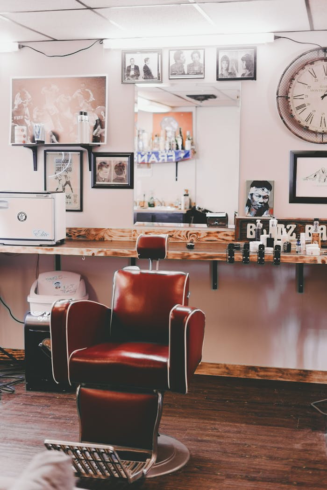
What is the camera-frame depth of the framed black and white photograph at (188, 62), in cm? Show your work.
Edge pixels: (168, 64), (204, 64)
True size across the line of sight ≈ 26.9 cm
Apparent size = 204 − 168 = 36 px
Focal length ≈ 540 px
Depth = focal length × true size ÷ apparent size = 540 × 26.9 ÷ 36 = 403.5 cm
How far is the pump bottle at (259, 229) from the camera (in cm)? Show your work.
Edge pixels: (258, 219), (258, 241)
True size across the line of sight ≈ 16.0 cm
Apparent size = 241 − 219 = 22 px
Depth = focal length × true size ÷ apparent size = 540 × 16.0 ÷ 22 = 392.7 cm
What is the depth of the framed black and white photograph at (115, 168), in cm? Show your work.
Edge pixels: (91, 170), (133, 170)
True size across the line of sight ≈ 33.7 cm
Apparent size = 133 − 91 = 42 px
Depth = focal length × true size ÷ apparent size = 540 × 33.7 ÷ 42 = 433.3 cm
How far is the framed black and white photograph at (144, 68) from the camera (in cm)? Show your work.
Edge pixels: (121, 67), (162, 67)
True size across the line of sight ≈ 30.9 cm
Apparent size = 162 − 121 = 41 px
Depth = focal length × true size ÷ apparent size = 540 × 30.9 ÷ 41 = 407.0 cm
